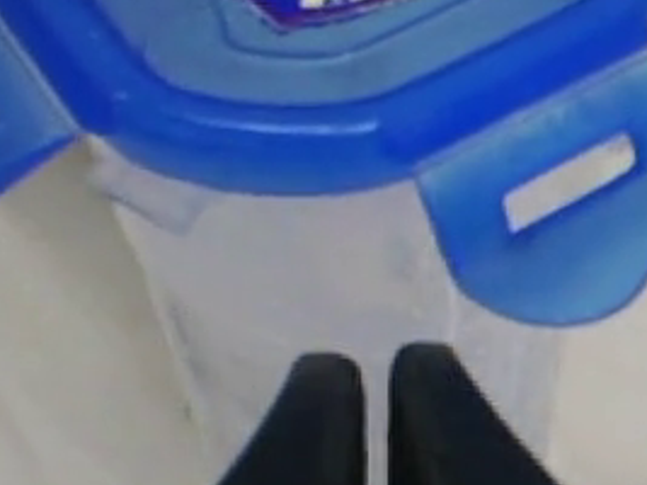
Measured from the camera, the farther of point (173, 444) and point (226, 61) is point (173, 444).
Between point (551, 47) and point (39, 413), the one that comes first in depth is point (551, 47).
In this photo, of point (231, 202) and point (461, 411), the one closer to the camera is point (461, 411).
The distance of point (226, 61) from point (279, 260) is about 1.2 inches.
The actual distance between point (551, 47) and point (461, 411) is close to 2.0 inches.
